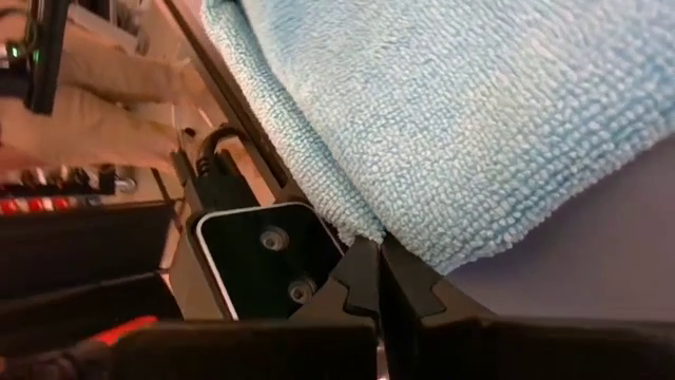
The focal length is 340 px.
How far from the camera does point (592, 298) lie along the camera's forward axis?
0.098m

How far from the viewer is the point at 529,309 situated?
110mm

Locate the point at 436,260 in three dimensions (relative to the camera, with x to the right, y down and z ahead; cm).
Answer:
(2.7, 1.9, 9.7)

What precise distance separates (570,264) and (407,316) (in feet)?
0.218

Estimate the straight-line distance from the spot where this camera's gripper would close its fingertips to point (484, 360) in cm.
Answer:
7.0

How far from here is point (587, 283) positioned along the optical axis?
9.9 cm

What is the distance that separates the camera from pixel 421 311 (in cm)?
6.1

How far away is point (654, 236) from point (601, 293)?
0.021m

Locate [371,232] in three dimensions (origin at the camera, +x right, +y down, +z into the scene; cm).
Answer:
(1.0, 1.3, 10.4)

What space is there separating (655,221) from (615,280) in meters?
0.019

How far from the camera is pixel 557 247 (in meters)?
0.105

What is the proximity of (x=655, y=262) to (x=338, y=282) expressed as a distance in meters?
0.085

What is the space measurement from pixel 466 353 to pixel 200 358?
0.032 metres

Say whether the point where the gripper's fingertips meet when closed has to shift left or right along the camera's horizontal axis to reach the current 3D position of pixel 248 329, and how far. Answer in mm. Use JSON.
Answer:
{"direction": "left", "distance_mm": 20}

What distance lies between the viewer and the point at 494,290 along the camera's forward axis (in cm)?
11.8

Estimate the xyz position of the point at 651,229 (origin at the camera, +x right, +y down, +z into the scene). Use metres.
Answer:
(0.083, 0.010, 0.090)

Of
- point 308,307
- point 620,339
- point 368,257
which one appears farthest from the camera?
point 368,257

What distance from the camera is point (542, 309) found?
4.23 inches

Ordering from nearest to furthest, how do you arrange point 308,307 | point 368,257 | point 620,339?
point 620,339
point 308,307
point 368,257

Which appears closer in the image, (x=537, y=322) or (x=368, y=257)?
(x=537, y=322)

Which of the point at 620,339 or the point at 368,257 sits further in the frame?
the point at 368,257

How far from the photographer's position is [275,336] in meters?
0.034

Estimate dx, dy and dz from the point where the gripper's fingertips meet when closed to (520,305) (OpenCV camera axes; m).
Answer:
(0.049, 0.019, 0.003)

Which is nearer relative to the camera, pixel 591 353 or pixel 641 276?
pixel 591 353

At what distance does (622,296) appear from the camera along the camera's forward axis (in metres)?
0.094
